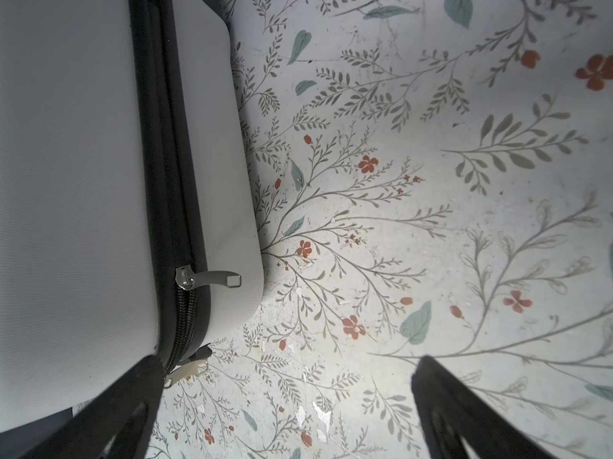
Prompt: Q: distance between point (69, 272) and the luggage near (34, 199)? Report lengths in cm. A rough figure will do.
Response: 4 centimetres

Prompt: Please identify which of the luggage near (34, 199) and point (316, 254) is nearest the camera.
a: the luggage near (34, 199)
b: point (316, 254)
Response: a

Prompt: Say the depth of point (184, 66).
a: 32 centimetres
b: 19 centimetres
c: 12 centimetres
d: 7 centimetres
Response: b

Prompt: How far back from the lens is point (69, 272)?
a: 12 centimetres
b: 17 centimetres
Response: a

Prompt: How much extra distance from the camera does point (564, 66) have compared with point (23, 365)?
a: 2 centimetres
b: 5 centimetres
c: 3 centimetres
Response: b

